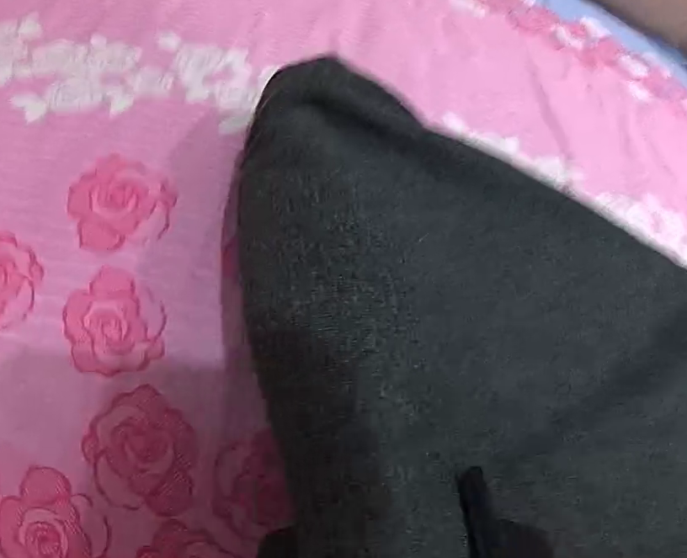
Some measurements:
When pixel 130,451 and pixel 632,399 are compared by camera distance, the farther is pixel 632,399.
Pixel 553,294 and pixel 233,285 sit about 11 cm from each other.
In camera coordinates, pixel 553,294 has a depth of 18 cm.
Of pixel 233,285 and pixel 381,441, the one in front from the camera's view is pixel 381,441.
Of pixel 178,91 and pixel 646,541, the more remote from the camera is pixel 178,91.
